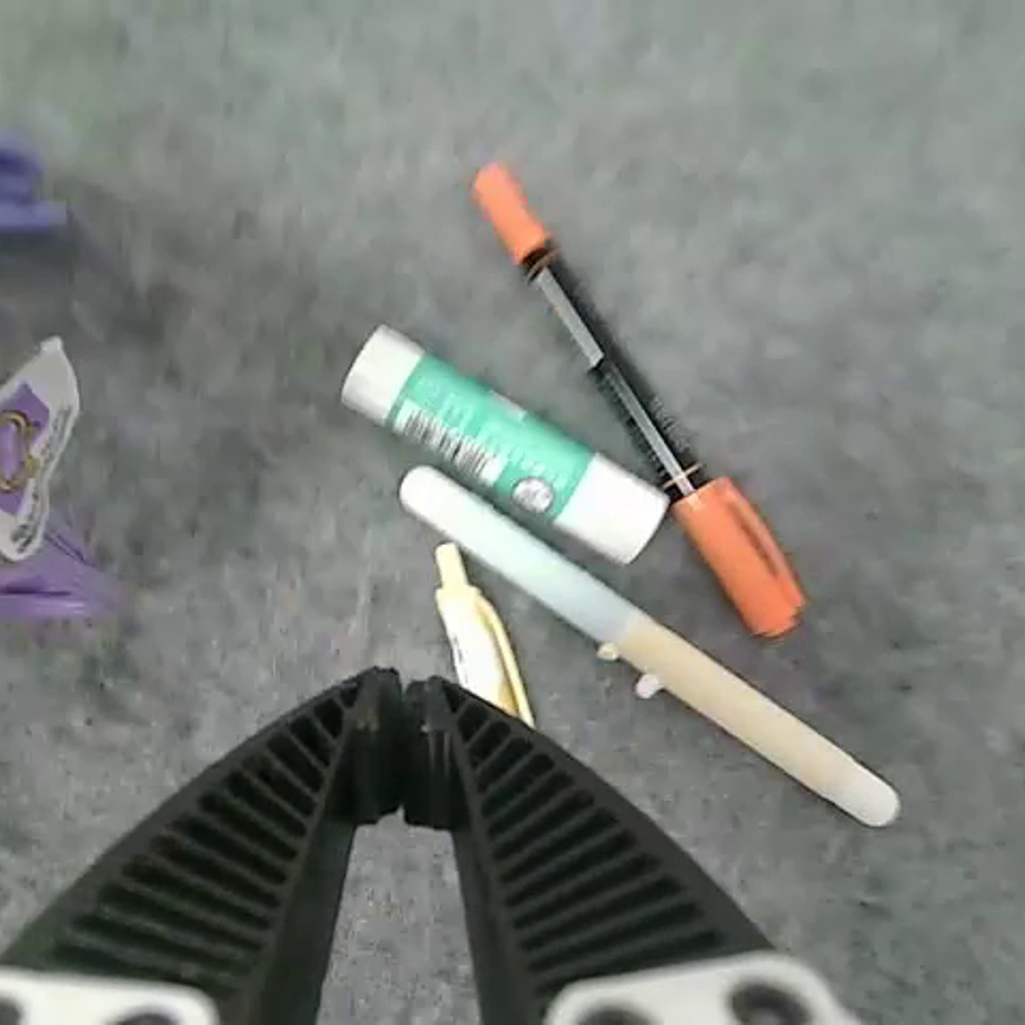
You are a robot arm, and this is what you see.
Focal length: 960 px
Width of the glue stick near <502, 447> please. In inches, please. 0.8 inches
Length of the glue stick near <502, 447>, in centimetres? 8.2 centimetres
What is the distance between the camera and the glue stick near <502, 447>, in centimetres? 22.6 centimetres
